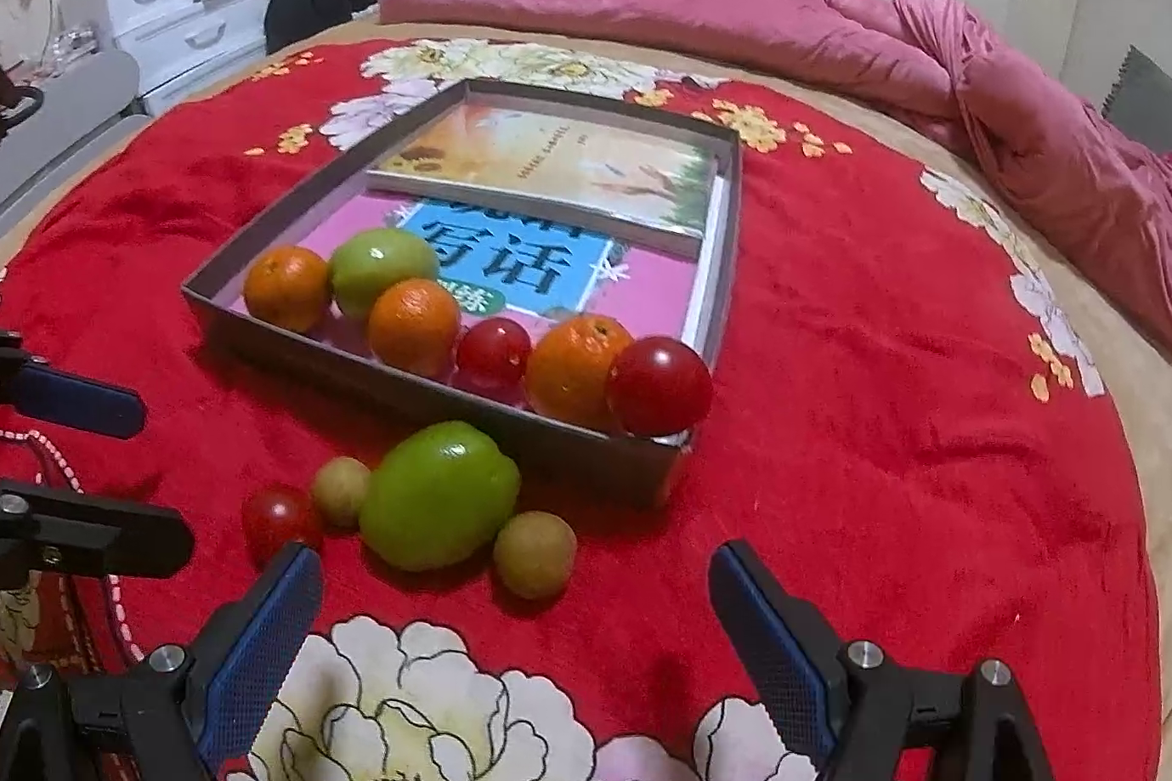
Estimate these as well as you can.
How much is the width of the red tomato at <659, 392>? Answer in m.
0.030 metres
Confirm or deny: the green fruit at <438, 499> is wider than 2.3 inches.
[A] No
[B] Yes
A
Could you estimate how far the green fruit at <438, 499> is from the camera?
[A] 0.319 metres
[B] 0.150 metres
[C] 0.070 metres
B
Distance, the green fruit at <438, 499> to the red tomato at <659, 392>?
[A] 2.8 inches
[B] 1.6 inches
A
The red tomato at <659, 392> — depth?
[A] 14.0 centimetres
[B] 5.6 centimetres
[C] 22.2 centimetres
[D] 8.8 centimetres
A
